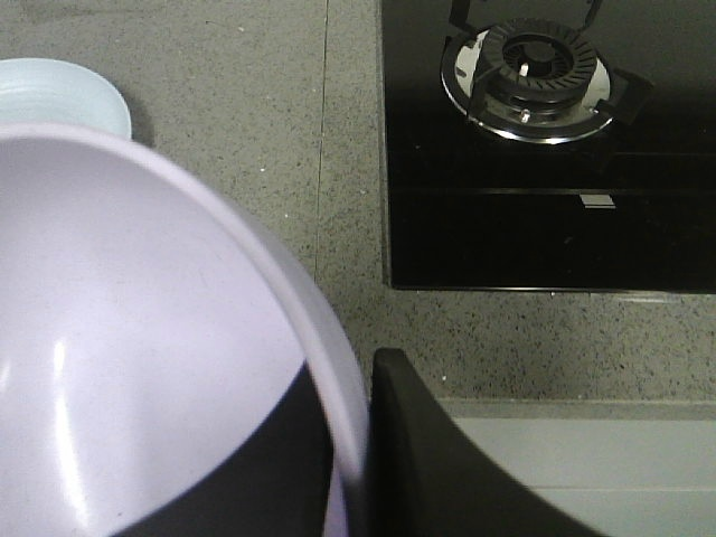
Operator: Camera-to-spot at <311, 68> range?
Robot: The camera's distance to the spot at <311, 68> comes out to 22.6 inches.
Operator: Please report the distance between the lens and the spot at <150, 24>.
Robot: The camera's distance to the spot at <150, 24> comes out to 24.1 inches.
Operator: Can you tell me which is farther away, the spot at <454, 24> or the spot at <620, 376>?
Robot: Between the spot at <620, 376> and the spot at <454, 24>, the one that lies farther from the camera is the spot at <454, 24>.
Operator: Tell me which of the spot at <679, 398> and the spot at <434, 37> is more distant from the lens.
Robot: Depth comparison of the spot at <679, 398> and the spot at <434, 37>: the farther is the spot at <434, 37>.
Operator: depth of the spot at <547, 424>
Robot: The depth of the spot at <547, 424> is 14.9 inches.
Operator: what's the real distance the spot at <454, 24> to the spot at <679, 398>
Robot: Measured in 3D, the distance from the spot at <454, 24> to the spot at <679, 398> is 16.5 inches.
